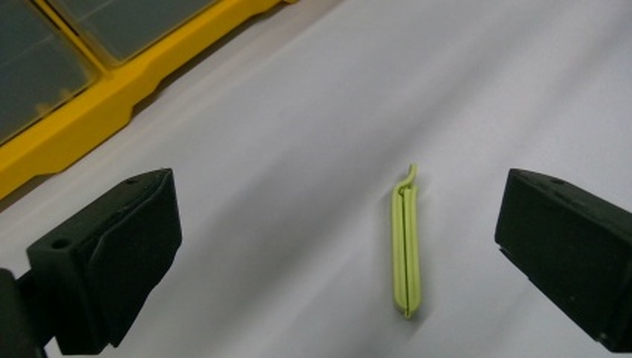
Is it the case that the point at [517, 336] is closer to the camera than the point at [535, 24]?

yes

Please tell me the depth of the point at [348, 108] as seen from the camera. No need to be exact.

0.18 m

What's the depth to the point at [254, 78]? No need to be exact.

0.20 m

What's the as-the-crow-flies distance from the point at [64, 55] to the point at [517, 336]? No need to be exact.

0.24 m

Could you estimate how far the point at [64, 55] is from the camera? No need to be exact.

0.16 m

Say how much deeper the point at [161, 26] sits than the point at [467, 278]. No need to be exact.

0.06 m

